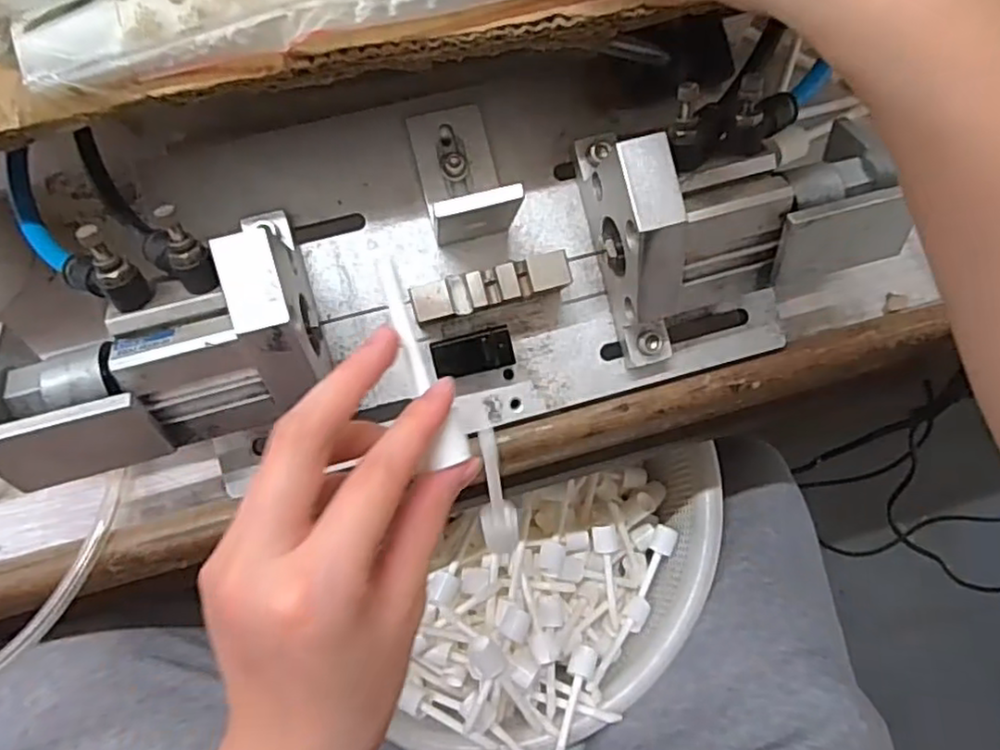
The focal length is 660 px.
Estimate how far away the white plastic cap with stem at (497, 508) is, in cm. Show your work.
Edges: (488, 428), (504, 555)
True size: about 6.4 cm
Apparent size = sqrt((504 - 488)^2 + (555 - 428)^2) = 128 px
Depth = focal length * true size / apparent size = 660 * 6.4 / 128 = 33.0 cm
